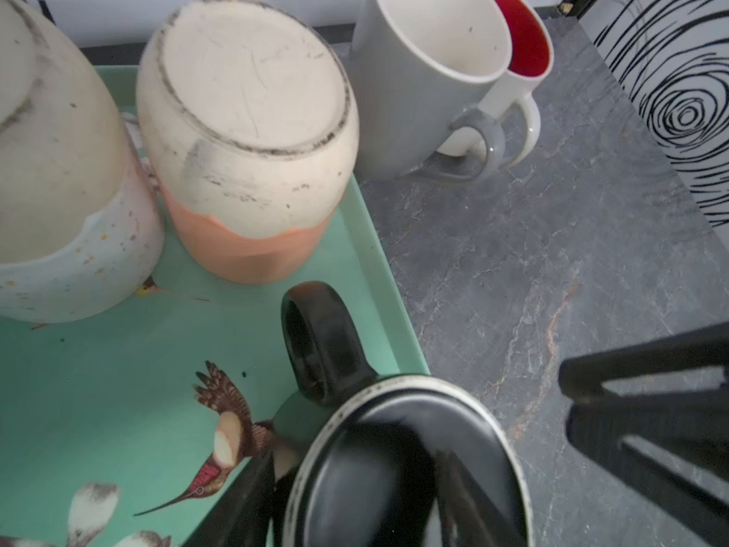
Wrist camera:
fingertip move to the grey mug at pixel (x=424, y=82): 3.3 cm right, 10.1 cm up, 11.2 cm forward.
required lateral move for the red-lined white mug at pixel (x=527, y=43): Right.
approach-axis distance from fingertips to the red-lined white mug at pixel (x=527, y=43): 22.2 cm.
